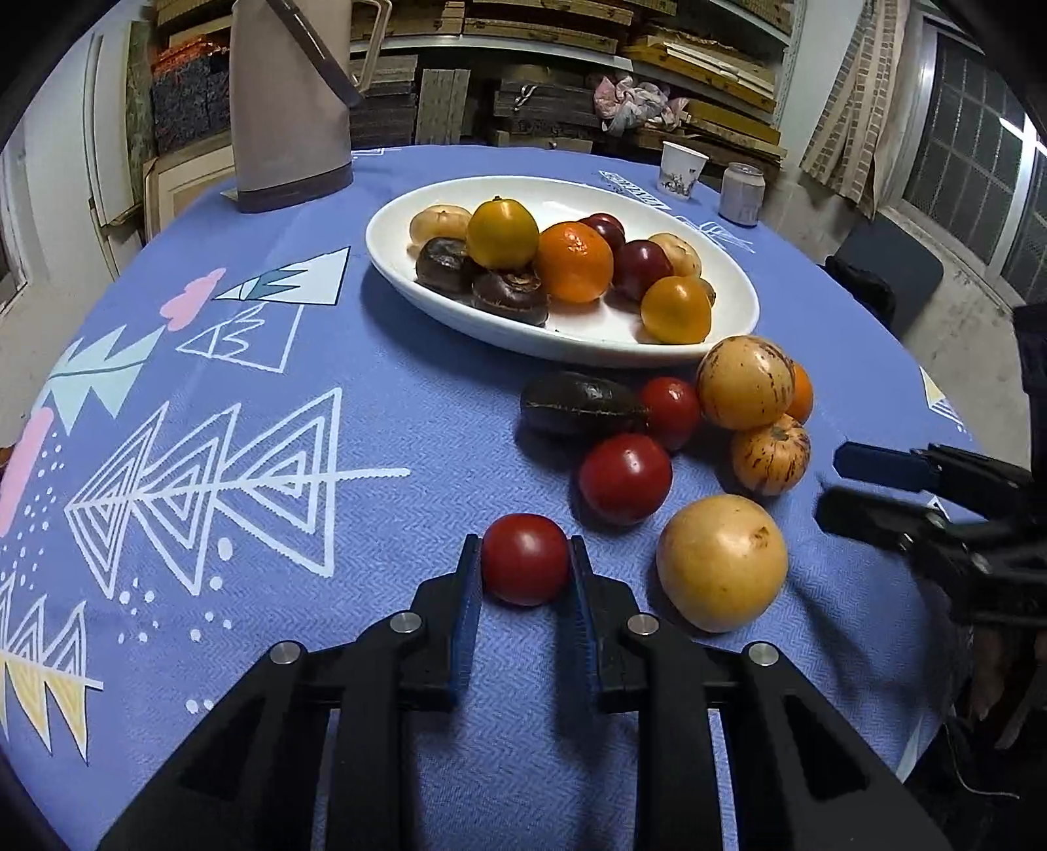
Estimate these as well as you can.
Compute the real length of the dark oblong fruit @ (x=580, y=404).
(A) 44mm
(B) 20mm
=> A
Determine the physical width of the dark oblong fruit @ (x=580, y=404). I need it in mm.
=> 22mm
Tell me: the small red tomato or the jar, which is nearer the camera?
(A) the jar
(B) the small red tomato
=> B
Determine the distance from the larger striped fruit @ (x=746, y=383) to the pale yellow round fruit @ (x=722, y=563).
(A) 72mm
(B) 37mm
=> A
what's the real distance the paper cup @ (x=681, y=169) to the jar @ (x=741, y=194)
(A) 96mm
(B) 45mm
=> A
